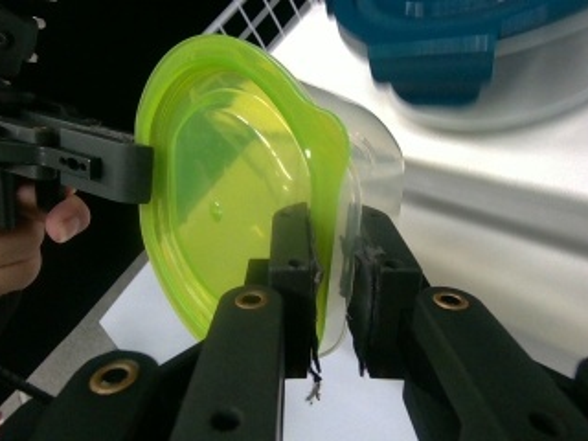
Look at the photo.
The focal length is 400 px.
Question: distance camera pixel (43, 364)
Answer: ~141.4cm

Question: distance camera the blue lid seen at (467, 46)
Answer: ~14.1cm

Question: distance camera pixel (17, 63)
Answer: ~19.6cm

Question: distance camera pixel (581, 287)
Answer: ~30.7cm

Question: distance camera pixel (384, 351)
Answer: ~7.8cm

Question: distance camera pixel (368, 405)
Answer: ~34.3cm

